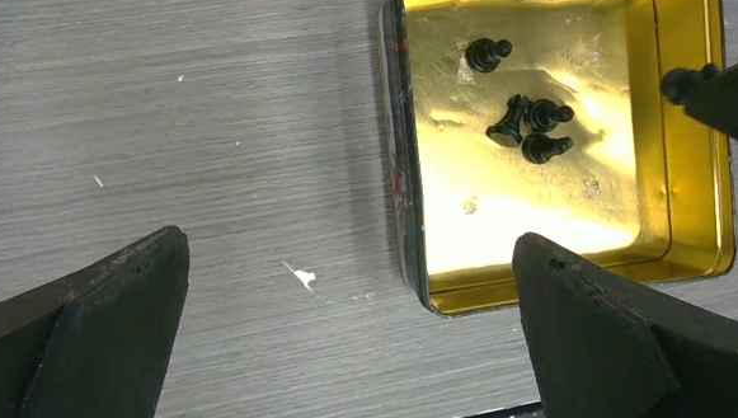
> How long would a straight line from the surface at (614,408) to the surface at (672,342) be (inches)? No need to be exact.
1 inch
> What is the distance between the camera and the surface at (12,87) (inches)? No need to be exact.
11 inches
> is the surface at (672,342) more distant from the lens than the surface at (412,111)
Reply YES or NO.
NO
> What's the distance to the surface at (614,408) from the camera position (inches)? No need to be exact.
4 inches
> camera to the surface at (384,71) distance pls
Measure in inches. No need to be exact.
12 inches
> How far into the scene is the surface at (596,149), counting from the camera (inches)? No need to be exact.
13 inches
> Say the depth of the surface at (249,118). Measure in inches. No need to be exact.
12 inches
